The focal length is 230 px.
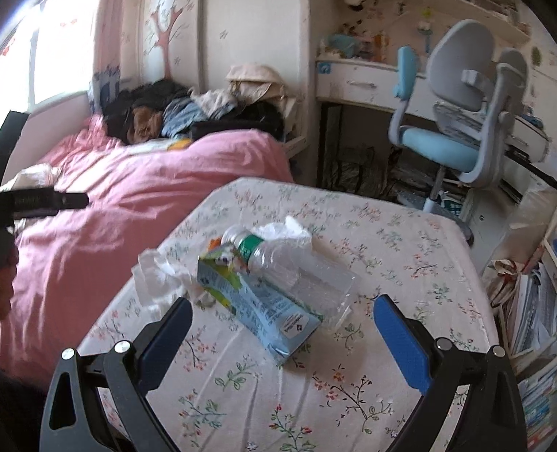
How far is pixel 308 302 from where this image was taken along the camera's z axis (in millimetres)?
201

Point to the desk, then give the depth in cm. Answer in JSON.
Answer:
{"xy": [411, 247], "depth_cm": 31.4}

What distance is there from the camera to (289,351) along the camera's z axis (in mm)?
154

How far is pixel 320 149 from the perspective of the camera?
1.174 m

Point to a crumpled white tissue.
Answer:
(287,229)

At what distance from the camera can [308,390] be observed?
0.159 metres

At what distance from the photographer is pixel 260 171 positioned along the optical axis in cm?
57.3

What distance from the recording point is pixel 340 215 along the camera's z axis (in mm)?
383

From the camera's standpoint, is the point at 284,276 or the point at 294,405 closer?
the point at 294,405

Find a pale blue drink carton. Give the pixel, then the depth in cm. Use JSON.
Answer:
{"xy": [261, 306], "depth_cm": 16.9}

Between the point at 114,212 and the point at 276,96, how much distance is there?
0.789 meters

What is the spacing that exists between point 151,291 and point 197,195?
0.238 metres

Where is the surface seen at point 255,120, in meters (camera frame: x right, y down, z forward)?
(-0.084, -0.380, 0.745)

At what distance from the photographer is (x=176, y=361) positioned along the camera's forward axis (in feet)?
0.576

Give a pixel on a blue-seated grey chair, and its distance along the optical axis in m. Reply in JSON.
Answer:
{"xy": [458, 138], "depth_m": 0.471}

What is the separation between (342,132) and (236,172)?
1167mm

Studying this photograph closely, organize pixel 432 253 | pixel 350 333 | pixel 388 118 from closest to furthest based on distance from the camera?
pixel 350 333, pixel 432 253, pixel 388 118

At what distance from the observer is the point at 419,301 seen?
231 mm

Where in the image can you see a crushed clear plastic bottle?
[283,262]

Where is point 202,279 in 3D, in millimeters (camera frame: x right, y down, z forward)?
(-79, 54, 219)

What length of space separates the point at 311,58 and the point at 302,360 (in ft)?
3.499
